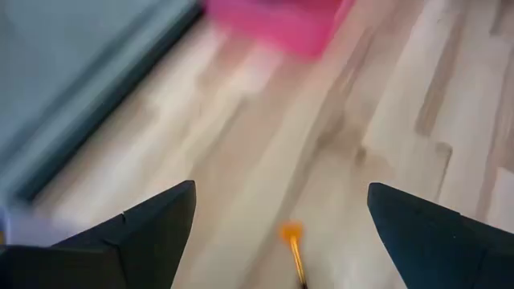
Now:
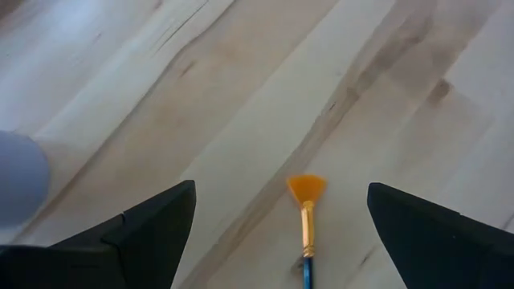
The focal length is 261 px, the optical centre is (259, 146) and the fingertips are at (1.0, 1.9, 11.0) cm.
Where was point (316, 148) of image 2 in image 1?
[292, 204]
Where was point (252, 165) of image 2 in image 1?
[253, 225]
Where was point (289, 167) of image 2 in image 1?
[277, 221]
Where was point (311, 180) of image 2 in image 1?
[293, 224]
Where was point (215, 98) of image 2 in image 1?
[224, 187]
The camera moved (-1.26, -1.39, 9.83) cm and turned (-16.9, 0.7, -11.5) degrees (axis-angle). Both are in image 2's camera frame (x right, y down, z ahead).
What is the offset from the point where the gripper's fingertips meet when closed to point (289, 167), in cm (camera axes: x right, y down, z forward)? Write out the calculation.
Match in image 1: (277, 221)
Lens distortion: small
Corrected for the turn = (277, 221) rotated by (16.9, -0.7, 11.5) degrees = (266, 144)
Disparity in x = 266 − 289 = -23 px
Pixels from centre = 266 − 259 = 7 px
Depth = (focal length × move right − pixels from centre × move ahead) / disparity = (261 × (-1.26) − 7 × 9.83) / (-23) = (-328.86 − 68.81) / (-23) = -397.67 / (-23) = 17.3 cm
Right of the camera = (x − centre x) × depth / focal length = (289 − 259) × 17.3 / 261 = 2.0 cm
Down from the camera = (y − centre y) × depth / focal length = (167 − 146) × 17.3 / 261 = 1.4 cm
From the fingertips = (right, down, depth) − fingertips = (2.0, 1.4, 17.3) − (1.0, 1.9, 11.0) = (1.0, -0.5, 6.3) cm
Between the fingers? no
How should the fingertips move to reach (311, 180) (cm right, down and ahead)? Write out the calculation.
Match in image 1: (293, 224)
Lens distortion: small
Corrected for the turn = (293, 224) rotated by (16.9, -0.7, 11.5) degrees = (280, 150)
Disparity in x = 280 − 311 = -31 px
Pixels from centre = 280 − 259 = 21 px
Depth = (focal length × move right − pixels from centre × move ahead) / disparity = (261 × (-1.26) − 21 × 9.83) / (-31) = (-328.86 − 206.43) / (-31) = -535.29 / (-31) = 17.3 cm
Right of the camera = (x − centre x) × depth / focal length = (311 − 259) × 17.3 / 261 = 3.4 cm
Down from the camera = (y − centre y) × depth / focal length = (180 − 146) × 17.3 / 261 = 2.3 cm
From the fingertips = (right, down, depth) − fingertips = (3.4, 2.3, 17.3) − (1.0, 1.9, 11.0) = (2.4, 0.4, 6.3) cm
Between the fingers? no
